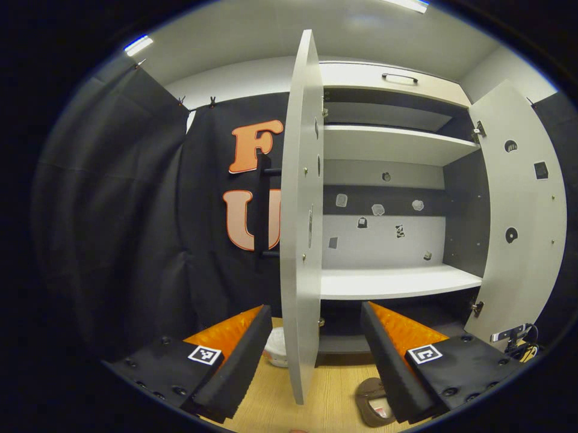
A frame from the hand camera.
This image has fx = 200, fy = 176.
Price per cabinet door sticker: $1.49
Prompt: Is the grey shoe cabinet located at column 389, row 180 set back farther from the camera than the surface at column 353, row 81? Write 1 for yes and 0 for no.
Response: 1

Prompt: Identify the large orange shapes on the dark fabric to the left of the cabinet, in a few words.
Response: the letters F and U

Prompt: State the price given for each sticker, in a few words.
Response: $1.49 each

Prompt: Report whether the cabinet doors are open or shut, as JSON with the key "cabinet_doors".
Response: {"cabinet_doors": "open"}

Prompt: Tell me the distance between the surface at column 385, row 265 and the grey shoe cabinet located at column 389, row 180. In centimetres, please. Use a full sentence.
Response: The real-world distance between the surface at column 385, row 265 and the grey shoe cabinet located at column 389, row 180 is approximately 40.0 cm.

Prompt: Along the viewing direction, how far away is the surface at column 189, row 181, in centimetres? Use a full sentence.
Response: The surface at column 189, row 181 sits 98.5 cm from the camera.

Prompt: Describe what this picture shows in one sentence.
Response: A fisheye view from a gripper with black and orange fingers shows a pale cabinet with its doors open, beside black curtains with orange letters on them.

